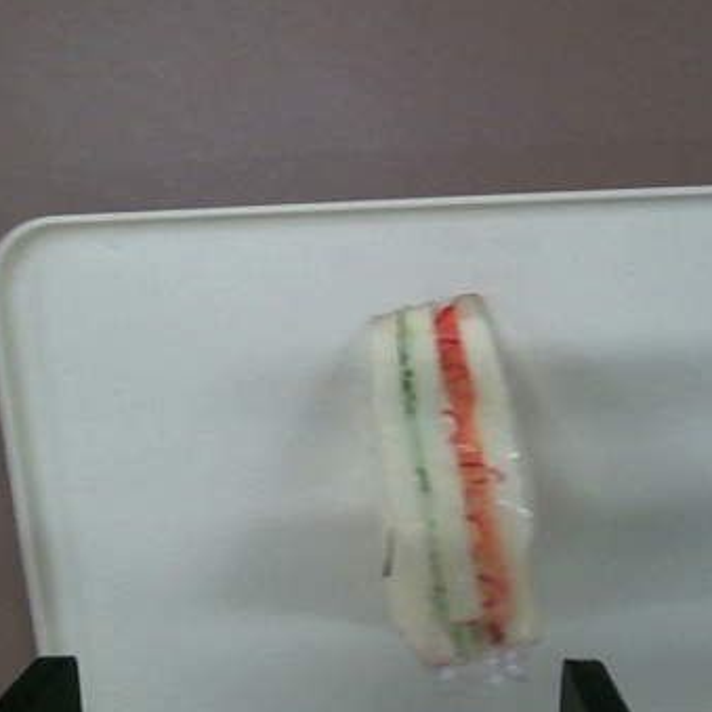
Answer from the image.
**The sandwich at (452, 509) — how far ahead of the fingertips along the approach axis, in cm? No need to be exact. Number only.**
14

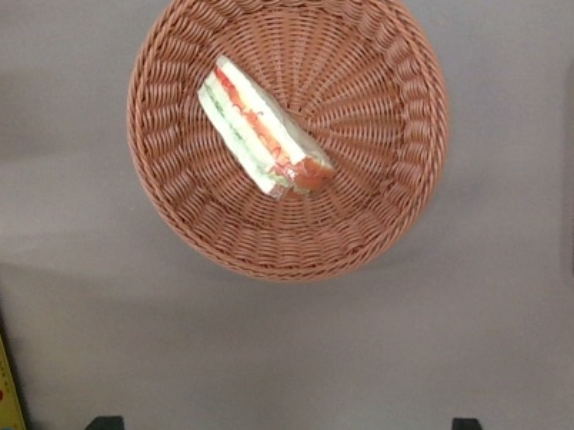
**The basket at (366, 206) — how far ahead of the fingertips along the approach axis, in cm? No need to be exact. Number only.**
41

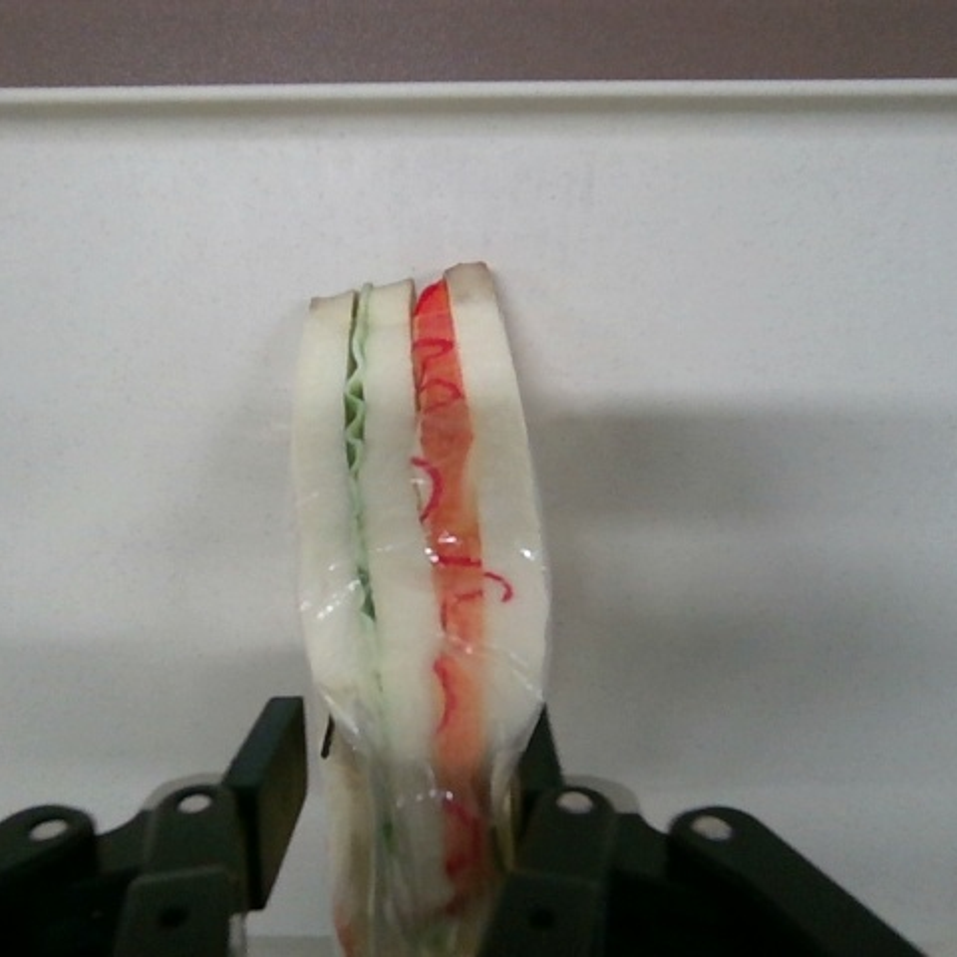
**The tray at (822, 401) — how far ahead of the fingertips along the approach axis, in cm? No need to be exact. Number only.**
5

